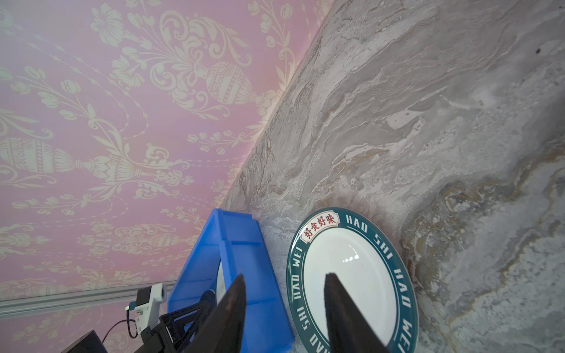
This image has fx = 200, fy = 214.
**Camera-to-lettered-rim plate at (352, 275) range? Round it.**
0.24 metres

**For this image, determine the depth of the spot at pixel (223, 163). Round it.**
0.55 metres

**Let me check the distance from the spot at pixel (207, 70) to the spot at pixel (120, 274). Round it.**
0.78 metres

